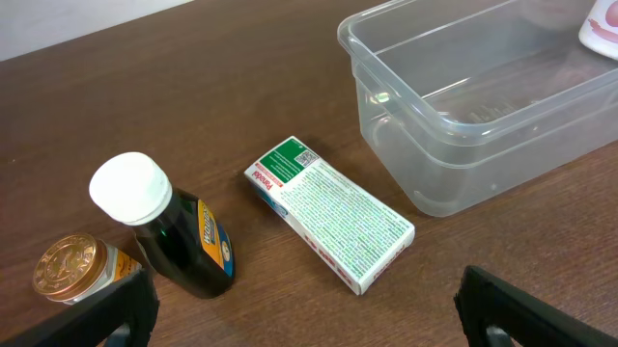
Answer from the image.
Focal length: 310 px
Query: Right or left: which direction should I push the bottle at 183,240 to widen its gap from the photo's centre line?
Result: Left
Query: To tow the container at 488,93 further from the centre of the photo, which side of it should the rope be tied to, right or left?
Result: Right
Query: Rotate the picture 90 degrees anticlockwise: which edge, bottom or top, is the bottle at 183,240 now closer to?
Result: Bottom
